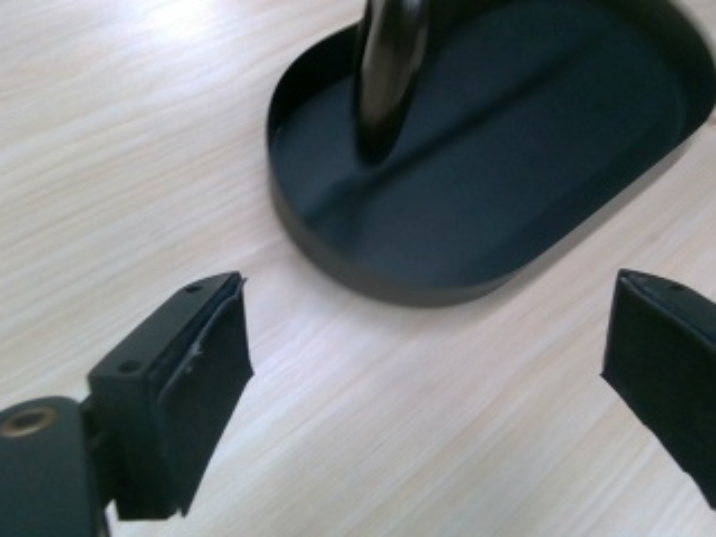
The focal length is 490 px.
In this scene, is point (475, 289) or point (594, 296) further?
point (594, 296)

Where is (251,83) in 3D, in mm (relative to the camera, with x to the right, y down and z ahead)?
(-58, -101, 269)

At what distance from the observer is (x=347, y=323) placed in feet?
0.73

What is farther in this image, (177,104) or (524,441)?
(177,104)

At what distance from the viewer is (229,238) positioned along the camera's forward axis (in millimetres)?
231

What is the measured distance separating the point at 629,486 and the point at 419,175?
0.582 feet

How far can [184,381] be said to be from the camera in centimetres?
7.3

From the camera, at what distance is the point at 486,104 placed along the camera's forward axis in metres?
0.28

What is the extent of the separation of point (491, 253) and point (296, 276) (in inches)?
3.88

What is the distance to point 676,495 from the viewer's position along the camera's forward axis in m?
0.21

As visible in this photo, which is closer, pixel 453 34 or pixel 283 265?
pixel 283 265

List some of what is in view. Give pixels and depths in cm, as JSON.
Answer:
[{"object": "black tray", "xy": [531, 213], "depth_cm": 25.8}]

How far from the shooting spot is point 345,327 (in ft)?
0.72

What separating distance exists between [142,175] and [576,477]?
0.24m

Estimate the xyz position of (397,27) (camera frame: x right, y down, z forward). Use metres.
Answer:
(0.014, -0.083, 0.166)

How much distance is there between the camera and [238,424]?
19.9 centimetres

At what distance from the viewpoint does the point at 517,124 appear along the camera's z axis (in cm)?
28.1

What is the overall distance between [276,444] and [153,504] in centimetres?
13.3
